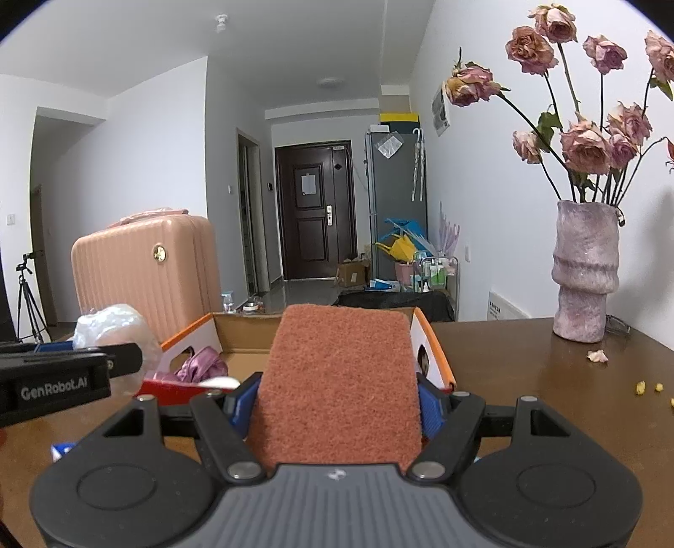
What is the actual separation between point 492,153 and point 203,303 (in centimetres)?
134.6

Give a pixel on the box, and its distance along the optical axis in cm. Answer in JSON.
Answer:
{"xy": [434, 350], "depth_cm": 31.4}

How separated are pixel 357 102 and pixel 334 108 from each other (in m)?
0.335

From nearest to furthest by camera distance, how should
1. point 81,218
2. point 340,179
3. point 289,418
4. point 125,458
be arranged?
point 125,458 < point 289,418 < point 81,218 < point 340,179

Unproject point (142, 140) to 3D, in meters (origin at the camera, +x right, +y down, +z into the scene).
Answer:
(-1.945, -1.631, 2.348)

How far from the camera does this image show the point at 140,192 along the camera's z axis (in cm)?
249.4

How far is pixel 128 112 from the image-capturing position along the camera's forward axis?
2266 millimetres

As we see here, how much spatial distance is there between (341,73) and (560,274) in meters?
3.636

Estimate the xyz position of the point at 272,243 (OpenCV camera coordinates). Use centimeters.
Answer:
(-93.3, -87.6, 435.9)

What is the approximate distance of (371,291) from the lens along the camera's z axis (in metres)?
1.281

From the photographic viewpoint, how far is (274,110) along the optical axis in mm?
3897

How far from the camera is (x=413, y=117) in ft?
8.757

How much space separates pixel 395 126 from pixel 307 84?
4.731 feet

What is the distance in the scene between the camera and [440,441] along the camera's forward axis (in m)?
0.067

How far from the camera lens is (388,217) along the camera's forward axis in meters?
2.871

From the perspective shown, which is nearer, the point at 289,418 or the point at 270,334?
the point at 289,418

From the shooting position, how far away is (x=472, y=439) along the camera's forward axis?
0.069 m
